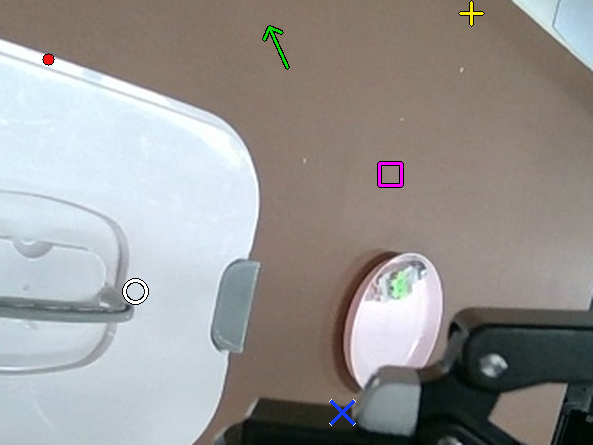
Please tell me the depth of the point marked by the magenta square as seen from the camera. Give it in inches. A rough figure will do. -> 32 in
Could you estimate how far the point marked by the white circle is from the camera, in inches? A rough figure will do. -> 16 in
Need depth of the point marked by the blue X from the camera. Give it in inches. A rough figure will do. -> 8 in
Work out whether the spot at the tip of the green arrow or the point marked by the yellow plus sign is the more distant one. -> the point marked by the yellow plus sign
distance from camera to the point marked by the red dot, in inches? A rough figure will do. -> 14 in
